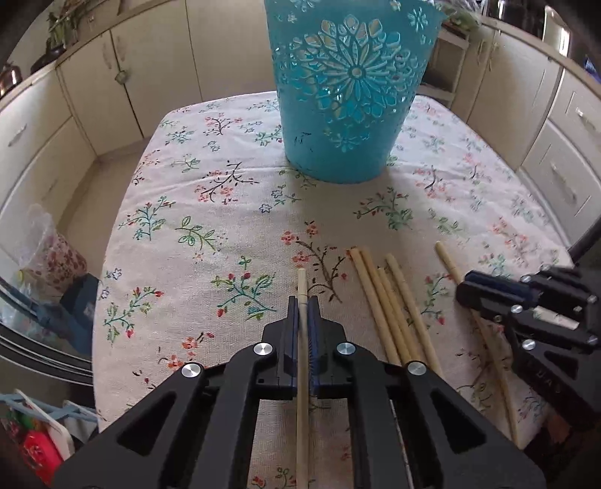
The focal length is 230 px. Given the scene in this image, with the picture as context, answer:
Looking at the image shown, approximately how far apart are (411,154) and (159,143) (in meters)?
0.298

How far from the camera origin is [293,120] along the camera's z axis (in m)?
0.159

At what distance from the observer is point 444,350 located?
0.113m

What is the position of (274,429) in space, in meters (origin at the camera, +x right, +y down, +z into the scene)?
(-0.013, 0.095, 0.091)

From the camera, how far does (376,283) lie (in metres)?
0.139

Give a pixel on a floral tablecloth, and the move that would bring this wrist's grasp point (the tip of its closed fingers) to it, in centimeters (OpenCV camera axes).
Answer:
(210, 211), offset (-6.9, -6.1, 4.1)

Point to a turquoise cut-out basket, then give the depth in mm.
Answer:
(349, 94), 120 mm

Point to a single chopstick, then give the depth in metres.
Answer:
[449, 263], 0.147 metres

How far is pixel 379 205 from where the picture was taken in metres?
0.179

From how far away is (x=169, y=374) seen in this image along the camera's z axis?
0.103 metres

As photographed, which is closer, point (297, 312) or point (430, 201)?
point (297, 312)

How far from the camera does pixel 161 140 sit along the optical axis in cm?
23.2

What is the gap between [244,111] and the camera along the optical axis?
267 mm

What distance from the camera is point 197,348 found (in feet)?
0.375

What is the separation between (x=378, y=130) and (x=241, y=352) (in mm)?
161

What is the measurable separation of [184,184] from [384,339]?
0.201m

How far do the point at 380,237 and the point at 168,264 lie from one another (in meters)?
0.153

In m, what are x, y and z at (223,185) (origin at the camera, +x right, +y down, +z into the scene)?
(-0.065, -0.051, 0.188)

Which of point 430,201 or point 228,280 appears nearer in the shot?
point 228,280

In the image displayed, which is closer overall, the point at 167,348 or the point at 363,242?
the point at 167,348
